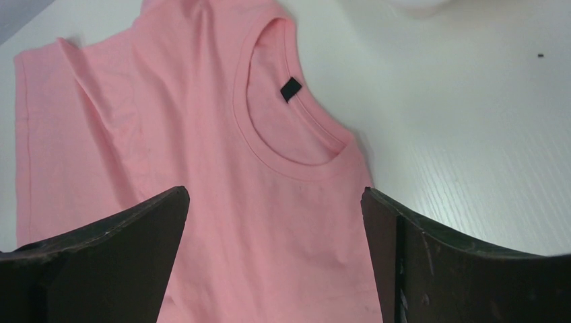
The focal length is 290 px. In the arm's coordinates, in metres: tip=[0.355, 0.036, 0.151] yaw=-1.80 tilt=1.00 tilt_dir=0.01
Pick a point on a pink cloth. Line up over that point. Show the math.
Pink cloth: at (153, 110)
Where the gripper would land: (327, 188)
Error right in the picture ≈ -0.213 m
Error up in the picture ≈ 0.096 m
Picture right, in the arm's axes = (cos(yaw), sin(yaw)) = (cos(-1.80), sin(-1.80)) = (-0.227, -0.974)
Picture up, in the arm's axes = (-sin(yaw), cos(yaw)) = (0.974, -0.227)
Move = error right · picture right + error up · picture up = -0.213 · (-0.227, -0.974) + 0.096 · (0.974, -0.227) = (0.142, 0.186) m
Target = tip + move = (0.355, 0.036) + (0.142, 0.186) = (0.497, 0.222) m
Length of the move = √(0.142² + 0.186²) = 0.234 m
Already lined up (within 0.02 m)? 0.234 ≥ 0.02, so no
